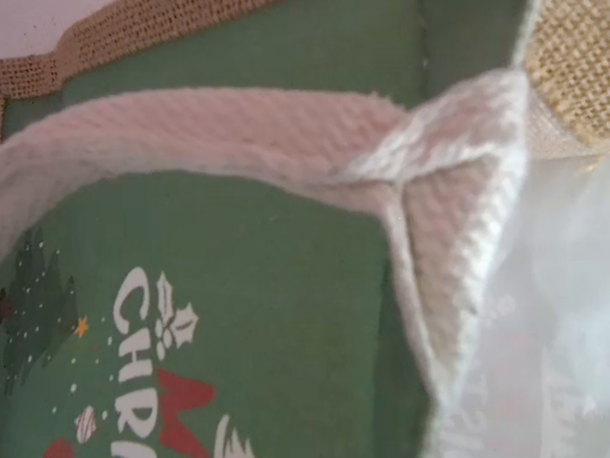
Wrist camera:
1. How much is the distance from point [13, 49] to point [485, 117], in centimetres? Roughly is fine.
25cm
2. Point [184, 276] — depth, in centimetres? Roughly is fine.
13cm
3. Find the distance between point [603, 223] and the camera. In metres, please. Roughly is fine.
0.21m
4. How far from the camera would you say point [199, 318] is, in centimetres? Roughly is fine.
12cm
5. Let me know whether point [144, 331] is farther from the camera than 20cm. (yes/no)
No
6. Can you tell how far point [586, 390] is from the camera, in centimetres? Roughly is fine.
22cm
